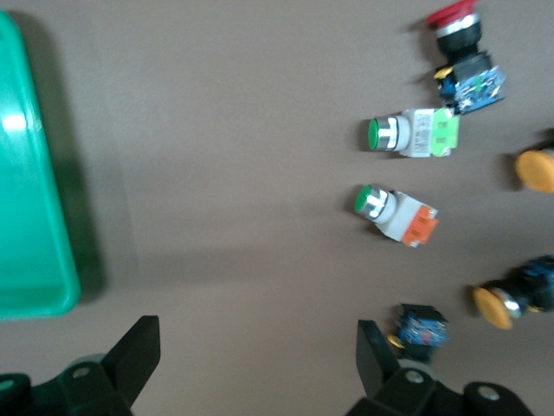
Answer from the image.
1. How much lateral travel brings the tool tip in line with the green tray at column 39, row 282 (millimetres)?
About 217 millimetres left.
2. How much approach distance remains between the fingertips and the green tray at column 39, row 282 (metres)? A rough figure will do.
0.15 metres from the fingertips.
